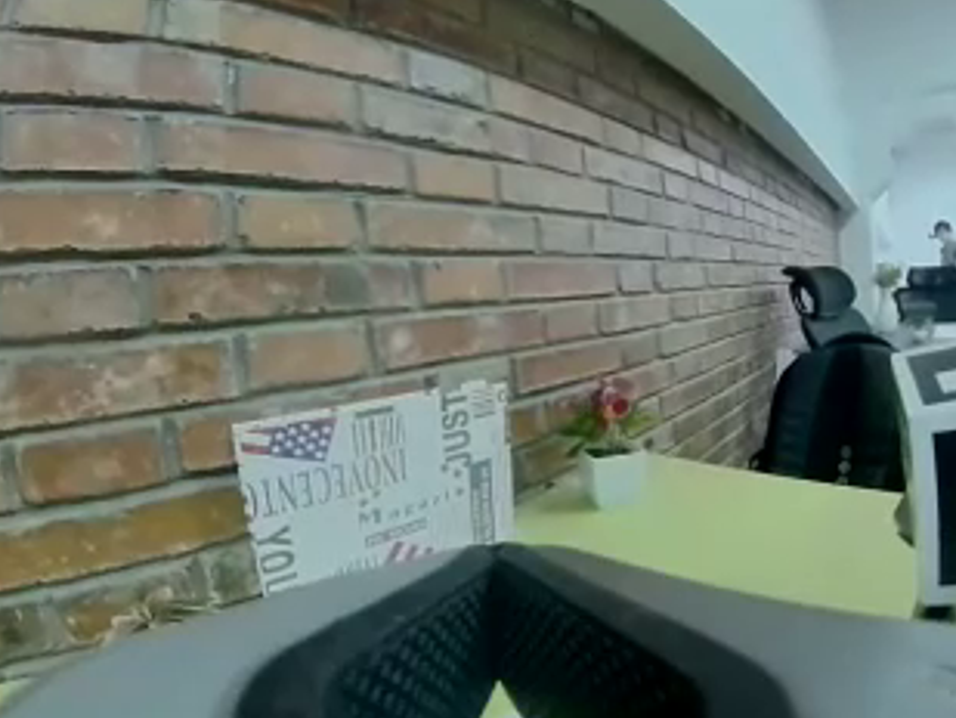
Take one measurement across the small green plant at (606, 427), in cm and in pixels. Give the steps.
Physical span ≈ 8.6 cm
Edge pixels: (583, 454), (633, 399)
Span in pixels = √((633 - 583)² + (454 - 399)²) = 74 px
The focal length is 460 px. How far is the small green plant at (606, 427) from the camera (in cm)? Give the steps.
Depth = focal length · physical span / span in pixels = 460 · 8.6 / 74 = 53.5 cm
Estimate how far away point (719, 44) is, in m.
0.710
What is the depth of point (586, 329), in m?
0.655
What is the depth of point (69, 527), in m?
0.260
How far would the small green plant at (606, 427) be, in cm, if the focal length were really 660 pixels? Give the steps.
Depth = focal length · physical span / span in pixels = 660 · 8.6 / 74 = 76.7 cm
